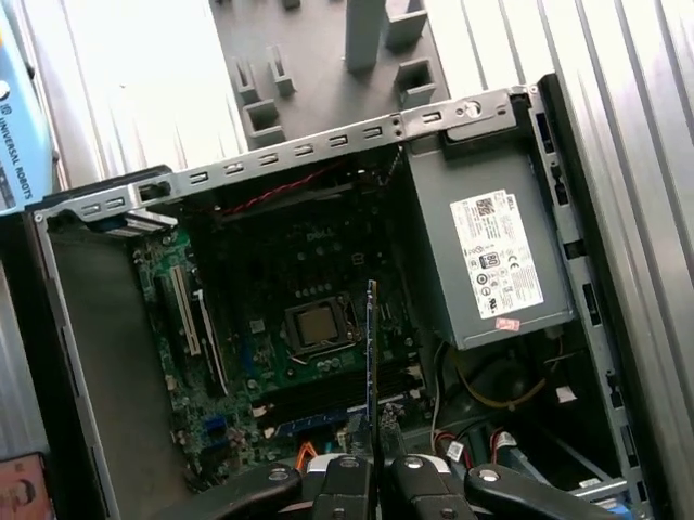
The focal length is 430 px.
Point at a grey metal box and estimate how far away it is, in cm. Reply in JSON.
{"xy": [453, 282], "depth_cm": 27.6}
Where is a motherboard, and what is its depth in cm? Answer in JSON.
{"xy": [256, 298], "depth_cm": 41.6}
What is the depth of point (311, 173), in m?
0.27
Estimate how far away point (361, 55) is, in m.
0.41
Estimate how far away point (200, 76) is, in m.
0.43
